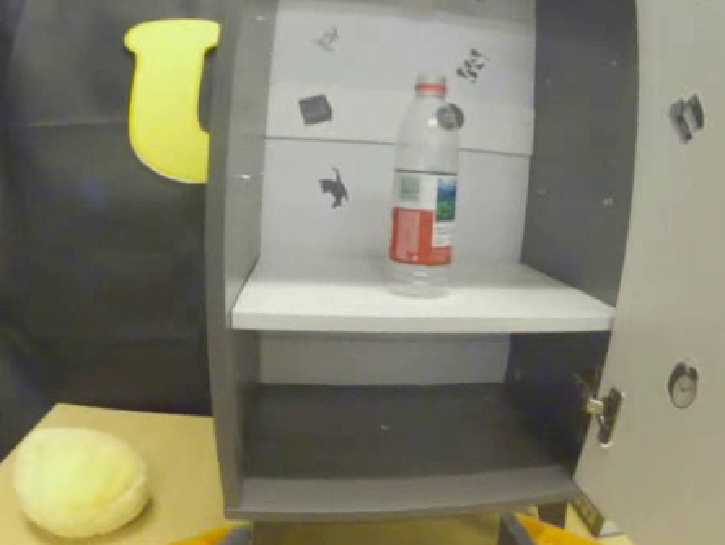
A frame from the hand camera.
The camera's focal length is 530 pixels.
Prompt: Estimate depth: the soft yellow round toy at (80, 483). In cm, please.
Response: 53.1 cm.

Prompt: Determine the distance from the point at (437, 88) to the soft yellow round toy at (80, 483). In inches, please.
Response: 26.0 in.

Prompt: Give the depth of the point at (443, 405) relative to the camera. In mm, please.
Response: 707 mm.

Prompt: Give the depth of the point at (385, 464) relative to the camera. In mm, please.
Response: 565 mm.

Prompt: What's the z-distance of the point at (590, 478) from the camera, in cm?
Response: 47.5 cm.

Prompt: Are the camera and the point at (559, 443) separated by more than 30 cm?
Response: Yes.

